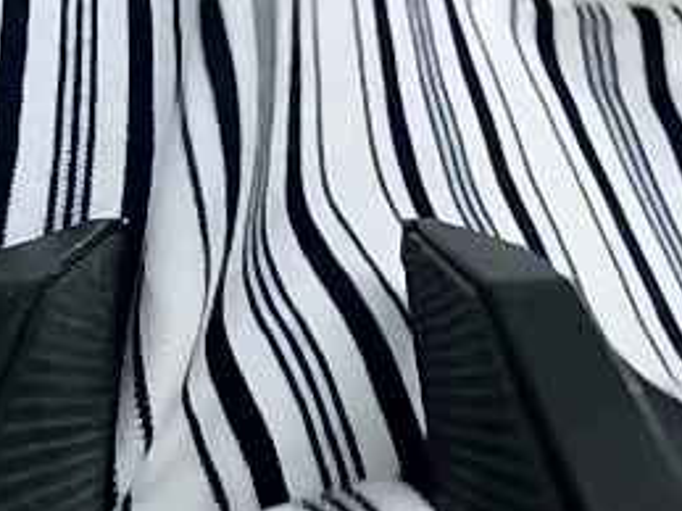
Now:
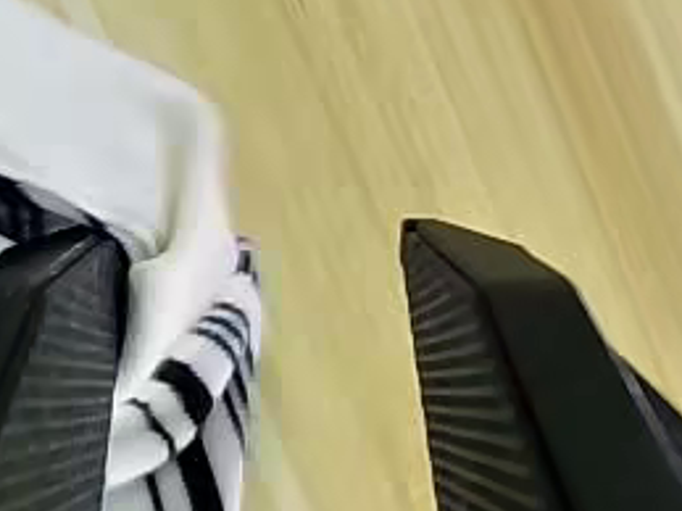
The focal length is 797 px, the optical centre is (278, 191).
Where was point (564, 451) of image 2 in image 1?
on the gripper
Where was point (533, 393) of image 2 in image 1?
on the gripper
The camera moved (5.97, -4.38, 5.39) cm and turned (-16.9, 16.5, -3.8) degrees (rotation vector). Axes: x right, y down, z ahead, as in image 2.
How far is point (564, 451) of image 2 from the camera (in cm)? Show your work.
In image 1: it moves with the camera, so can't triangulate
Estimated depth ~ 5.9 cm
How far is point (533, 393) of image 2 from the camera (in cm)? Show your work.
In image 1: it moves with the camera, so can't triangulate
Estimated depth ~ 6.2 cm
